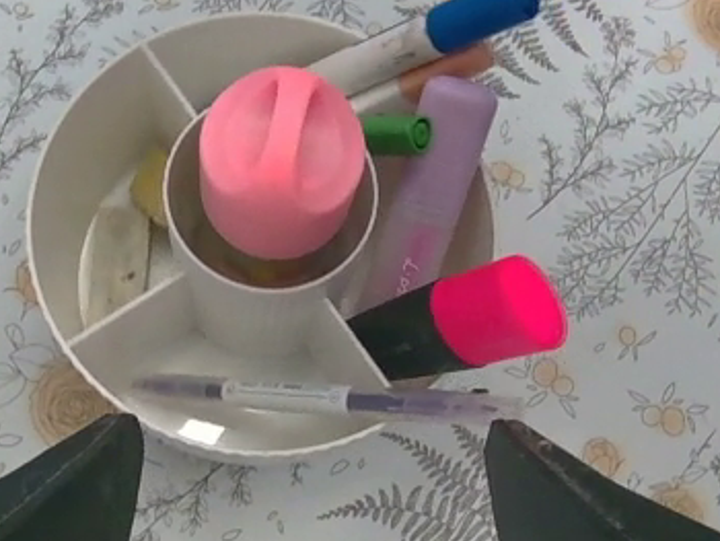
Operator: Could you check which is nearer to the camera, the point at column 247, row 196 or the point at column 252, row 321?
Robot: the point at column 247, row 196
Operator: Find which of the point at column 50, row 286 and the point at column 149, row 531 lies farther from the camera.
Robot: the point at column 149, row 531
Operator: Could you work out the distance between the point at column 50, row 286 and the point at column 149, row 531?
Robot: ~11.7 cm
Operator: Need depth of the organiser at column 89, row 167 from the camera.
Robot: ~27.9 cm
Operator: What's the z-distance of the point at column 686, row 430 from the camera?
Robot: ~35.6 cm
Operator: what is distance between the point at column 140, row 513 and the organiser at column 89, row 167
Robot: ~13.6 cm
Operator: how far away is the point at column 171, row 523 from the camera in this shot
Robot: ~31.2 cm
